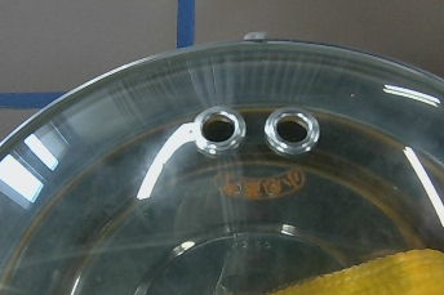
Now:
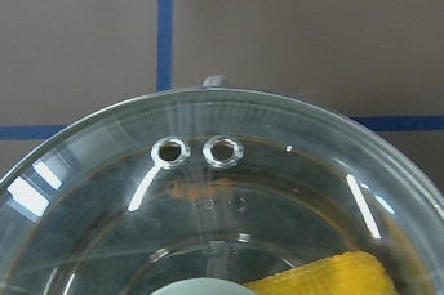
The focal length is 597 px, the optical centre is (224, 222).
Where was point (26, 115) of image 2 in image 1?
[23, 79]
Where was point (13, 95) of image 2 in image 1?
[8, 56]
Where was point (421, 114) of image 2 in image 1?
out of view
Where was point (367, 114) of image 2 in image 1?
hidden
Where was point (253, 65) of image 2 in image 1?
[290, 23]
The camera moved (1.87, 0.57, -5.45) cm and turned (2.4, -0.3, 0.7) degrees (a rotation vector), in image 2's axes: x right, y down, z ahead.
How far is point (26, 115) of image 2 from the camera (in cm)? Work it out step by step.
Match in image 1: (23, 79)
Lens distortion: small
With the camera's turn undone = (23, 79) rotated by (-2.4, 0.3, -0.7) degrees = (27, 108)
Parallax in y = 108 - 115 = -7 px, too small to triangulate
Depth ≈ 40.6 cm
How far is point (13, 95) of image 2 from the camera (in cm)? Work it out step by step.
Match in image 1: (8, 56)
Lens distortion: small
With the camera's turn undone = (8, 56) rotated by (-2.4, 0.3, -0.7) degrees = (12, 86)
Parallax in y = 86 - 95 = -9 px, too small to triangulate
Depth ≈ 40.8 cm
